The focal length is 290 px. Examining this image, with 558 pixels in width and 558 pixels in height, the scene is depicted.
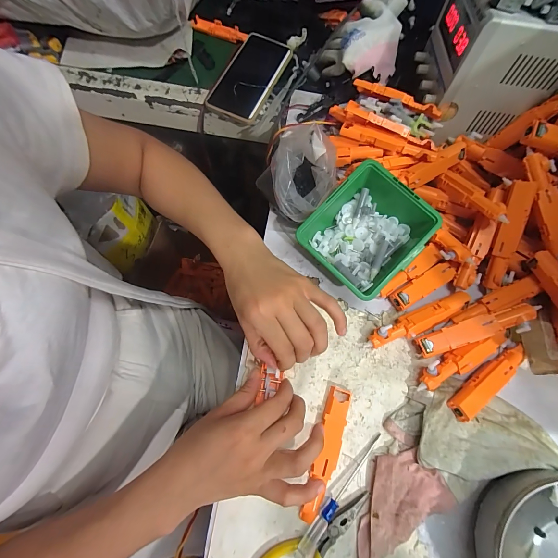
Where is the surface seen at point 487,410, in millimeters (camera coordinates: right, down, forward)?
(216, 135, 295)

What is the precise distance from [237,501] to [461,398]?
0.777 ft

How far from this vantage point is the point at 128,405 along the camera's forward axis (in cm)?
32.0

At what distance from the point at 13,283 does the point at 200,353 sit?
0.265m

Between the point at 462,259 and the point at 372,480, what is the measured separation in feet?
0.820

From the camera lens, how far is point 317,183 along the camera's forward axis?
34.3 cm

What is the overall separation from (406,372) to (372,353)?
0.138 ft

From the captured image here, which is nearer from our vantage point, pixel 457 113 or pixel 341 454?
pixel 341 454

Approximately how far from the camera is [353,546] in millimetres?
269

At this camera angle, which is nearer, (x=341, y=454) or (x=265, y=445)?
(x=265, y=445)

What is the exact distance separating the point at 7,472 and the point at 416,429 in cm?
33.3

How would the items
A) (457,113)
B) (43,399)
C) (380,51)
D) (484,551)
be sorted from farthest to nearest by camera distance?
(380,51)
(457,113)
(484,551)
(43,399)

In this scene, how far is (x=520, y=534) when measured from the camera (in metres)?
0.250

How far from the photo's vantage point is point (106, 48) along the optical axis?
1.665 ft

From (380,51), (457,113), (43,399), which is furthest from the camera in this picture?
(380,51)

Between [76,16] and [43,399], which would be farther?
[76,16]

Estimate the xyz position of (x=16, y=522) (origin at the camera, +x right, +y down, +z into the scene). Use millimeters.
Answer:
(-248, 231, 292)

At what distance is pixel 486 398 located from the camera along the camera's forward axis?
11.32 inches

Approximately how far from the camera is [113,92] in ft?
1.478

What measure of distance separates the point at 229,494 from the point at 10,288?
0.734 ft

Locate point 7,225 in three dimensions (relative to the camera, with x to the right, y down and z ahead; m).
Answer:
(-0.191, -0.038, 0.217)

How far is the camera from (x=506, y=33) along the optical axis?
27.2cm

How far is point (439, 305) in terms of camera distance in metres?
0.317
